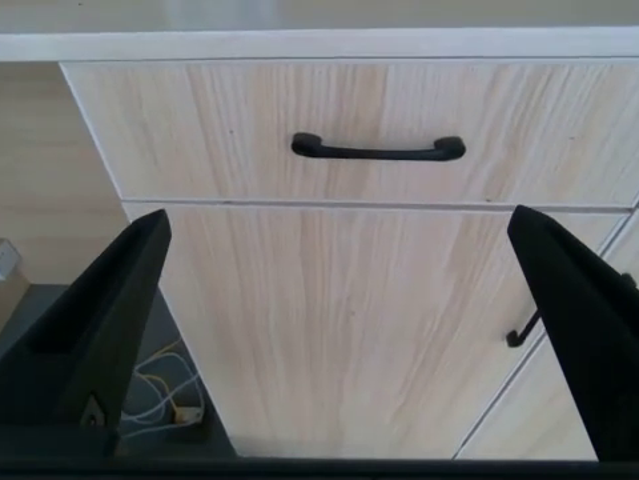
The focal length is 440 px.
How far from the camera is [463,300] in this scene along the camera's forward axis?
1.648 ft

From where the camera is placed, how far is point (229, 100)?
11.68 inches

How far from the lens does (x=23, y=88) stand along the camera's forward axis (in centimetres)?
85.9

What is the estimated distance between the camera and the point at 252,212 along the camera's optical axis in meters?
0.381

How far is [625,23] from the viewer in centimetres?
28.4

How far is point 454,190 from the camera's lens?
36.6 centimetres

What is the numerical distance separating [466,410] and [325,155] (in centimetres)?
65.1

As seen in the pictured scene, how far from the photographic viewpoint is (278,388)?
27.80 inches

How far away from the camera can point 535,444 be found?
2.943 ft

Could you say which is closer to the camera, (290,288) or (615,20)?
(615,20)

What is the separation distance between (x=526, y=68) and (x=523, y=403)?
651 millimetres

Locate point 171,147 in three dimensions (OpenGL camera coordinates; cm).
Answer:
(-11.1, 6.9, -32.4)

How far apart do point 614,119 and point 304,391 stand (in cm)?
57.0

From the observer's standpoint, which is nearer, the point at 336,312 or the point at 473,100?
the point at 473,100

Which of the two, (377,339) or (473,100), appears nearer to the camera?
(473,100)

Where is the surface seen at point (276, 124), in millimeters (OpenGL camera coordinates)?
(-31, 83, -313)

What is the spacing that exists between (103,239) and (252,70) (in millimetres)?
1087
